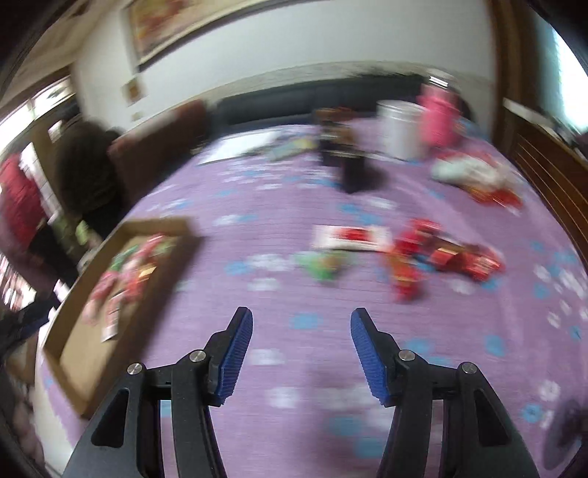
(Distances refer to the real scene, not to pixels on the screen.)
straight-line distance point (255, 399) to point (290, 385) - 30 mm
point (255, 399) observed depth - 148 mm
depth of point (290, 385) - 153 mm
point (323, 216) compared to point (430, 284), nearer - Point (430, 284)
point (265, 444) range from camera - 120 mm
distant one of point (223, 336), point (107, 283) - Point (107, 283)
